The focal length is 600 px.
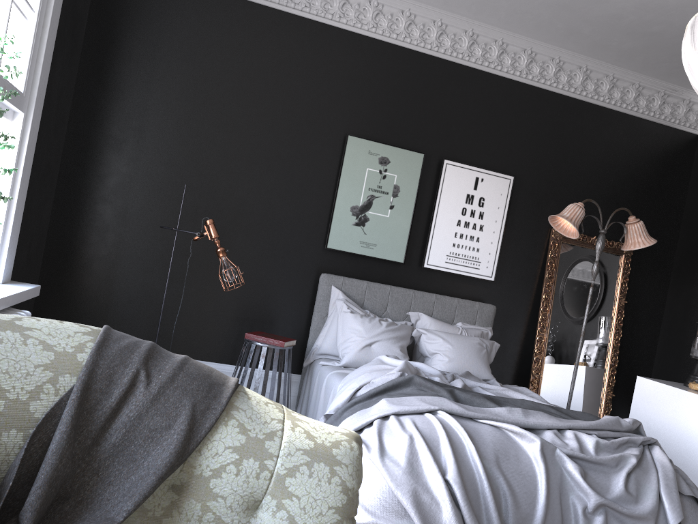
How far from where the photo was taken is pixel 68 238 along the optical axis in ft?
16.6

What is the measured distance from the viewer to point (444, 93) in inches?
229

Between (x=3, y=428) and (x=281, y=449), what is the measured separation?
62cm

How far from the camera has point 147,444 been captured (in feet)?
4.37

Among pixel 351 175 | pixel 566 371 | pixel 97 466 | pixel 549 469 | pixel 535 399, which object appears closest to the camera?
pixel 97 466

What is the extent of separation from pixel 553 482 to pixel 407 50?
4105 millimetres

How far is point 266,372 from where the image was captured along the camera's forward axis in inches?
204

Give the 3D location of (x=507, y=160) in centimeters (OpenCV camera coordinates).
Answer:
(158, -113, 602)

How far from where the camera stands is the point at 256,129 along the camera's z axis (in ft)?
17.7

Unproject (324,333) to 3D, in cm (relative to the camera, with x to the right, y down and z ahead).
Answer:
(-22, 52, 534)

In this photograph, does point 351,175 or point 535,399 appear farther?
point 351,175

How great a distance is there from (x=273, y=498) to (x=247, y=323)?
410cm

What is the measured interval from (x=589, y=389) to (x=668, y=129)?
9.52ft

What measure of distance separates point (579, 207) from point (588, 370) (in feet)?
6.01

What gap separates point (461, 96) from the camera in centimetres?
586

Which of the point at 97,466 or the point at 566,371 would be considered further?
the point at 566,371

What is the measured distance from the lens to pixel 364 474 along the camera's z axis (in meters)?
3.02

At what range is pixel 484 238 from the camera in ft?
19.5

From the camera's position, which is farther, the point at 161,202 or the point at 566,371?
the point at 566,371

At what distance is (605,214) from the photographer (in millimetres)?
6338

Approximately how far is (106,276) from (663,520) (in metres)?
4.40

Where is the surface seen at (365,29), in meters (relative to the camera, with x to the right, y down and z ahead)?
(0.15, -2.25, 5.56)

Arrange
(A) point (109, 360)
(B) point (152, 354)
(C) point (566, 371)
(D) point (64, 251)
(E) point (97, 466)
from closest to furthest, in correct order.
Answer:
(E) point (97, 466), (A) point (109, 360), (B) point (152, 354), (D) point (64, 251), (C) point (566, 371)
